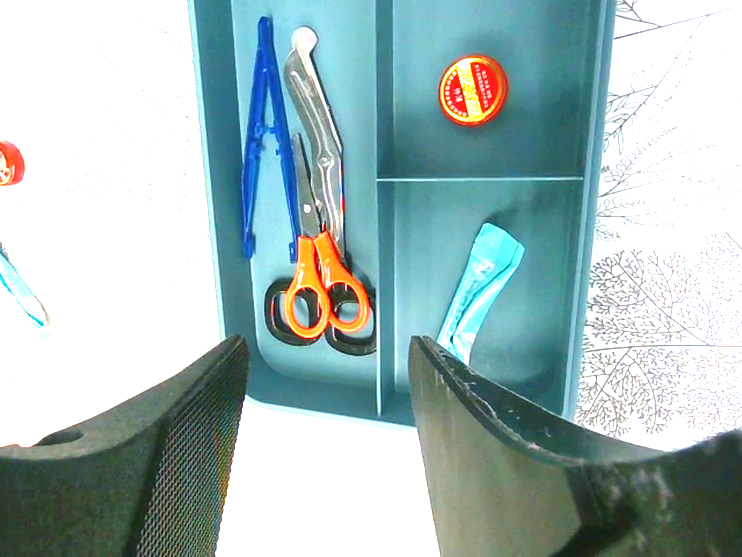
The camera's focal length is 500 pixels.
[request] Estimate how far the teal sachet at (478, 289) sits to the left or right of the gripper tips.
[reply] Right: 62 millimetres.
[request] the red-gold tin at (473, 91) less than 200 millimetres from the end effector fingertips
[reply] Yes.
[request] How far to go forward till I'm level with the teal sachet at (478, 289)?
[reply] 50 millimetres.
